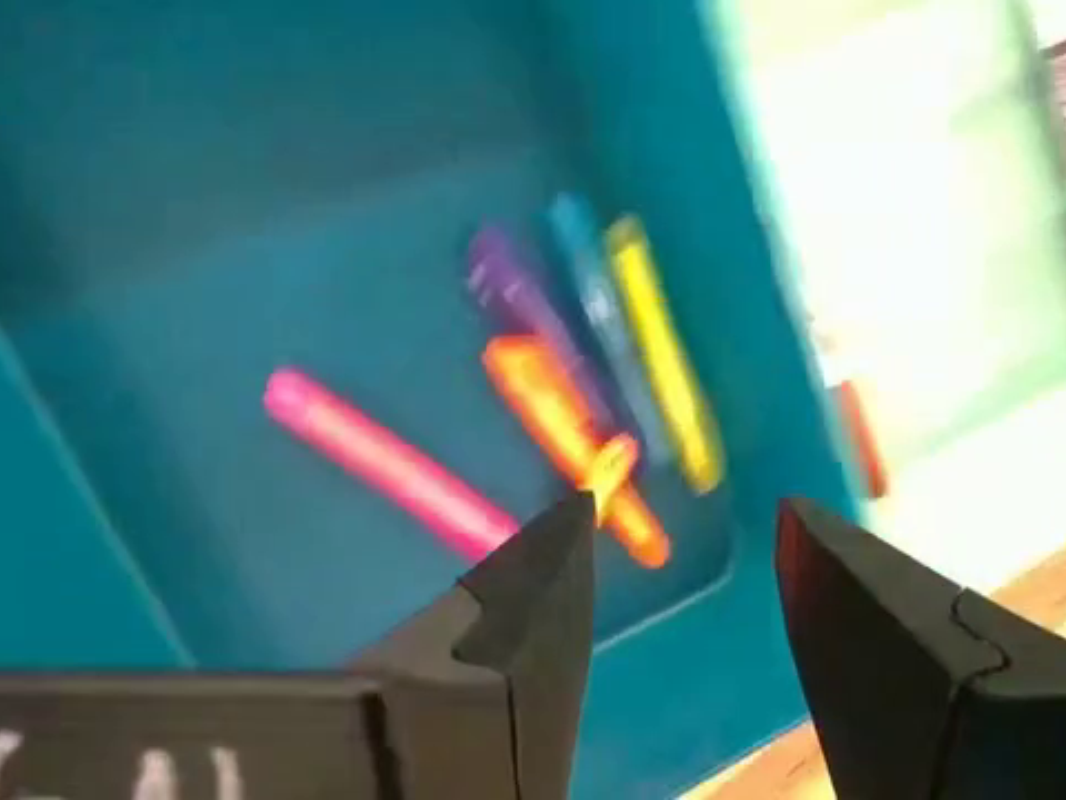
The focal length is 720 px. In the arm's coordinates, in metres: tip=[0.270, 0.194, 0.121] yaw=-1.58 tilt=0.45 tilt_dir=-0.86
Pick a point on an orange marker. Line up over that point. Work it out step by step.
Orange marker: pixel (527, 374)
Where the gripper would land: (536, 446)
Offset right in the image ≈ -0.005 m
Offset up in the image ≈ 0.022 m
Image right, in the arm's axes = (cos(yaw), sin(yaw)) = (cos(-1.58), sin(-1.58)) = (-0.009, -1.000)
Image up, in the arm's axes = (-sin(yaw), cos(yaw)) = (1.000, -0.009)
Move = offset right × image right + offset up × image up = -0.005 × (-0.009, -1.000) + 0.022 × (1.000, -0.009) = (0.022, 0.005) m
Target = tip + move = (0.270, 0.194) + (0.022, 0.005) = (0.292, 0.199) m
Length of the move = √(0.022² + 0.005²) = 0.023 m
Already lined up (within 0.02 m)? 0.023 ≥ 0.02, so no
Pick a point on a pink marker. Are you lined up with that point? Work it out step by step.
Pink marker: pixel (474, 525)
Where the gripper would land: (536, 446)
Offset right in the image ≈ -0.020 m
Offset up in the image ≈ -0.021 m
Image right, in the arm's axes = (cos(yaw), sin(yaw)) = (cos(-1.58), sin(-1.58)) = (-0.009, -1.000)
Image up, in the arm's axes = (-sin(yaw), cos(yaw)) = (1.000, -0.009)
Move = offset right × image right + offset up × image up = -0.020 × (-0.009, -1.000) + (-0.021) × (1.000, -0.009) = (-0.021, 0.020) m
Target = tip + move = (0.270, 0.194) + (-0.021, 0.020) = (0.249, 0.214) m
Length of the move = √((-0.021)² + 0.020²) = 0.029 m
Lined up (within 0.02 m)? 0.029 ≥ 0.02, so no
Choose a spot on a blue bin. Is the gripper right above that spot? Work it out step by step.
Blue bin: pixel (216, 170)
Where the gripper would land: (536, 446)
Offset right in the image ≈ -0.084 m
Offset up in the image ≈ 0.075 m
Image right, in the arm's axes = (cos(yaw), sin(yaw)) = (cos(-1.58), sin(-1.58)) = (-0.009, -1.000)
Image up, in the arm's axes = (-sin(yaw), cos(yaw)) = (1.000, -0.009)
Move = offset right × image right + offset up × image up = -0.084 × (-0.009, -1.000) + 0.075 × (1.000, -0.009) = (0.076, 0.083) m
Target = tip + move = (0.270, 0.194) + (0.076, 0.083) = (0.346, 0.277) m
Length of the move = √(0.076² + 0.083²) = 0.113 m
Lined up (within 0.02 m)? 0.113 ≥ 0.02, so no
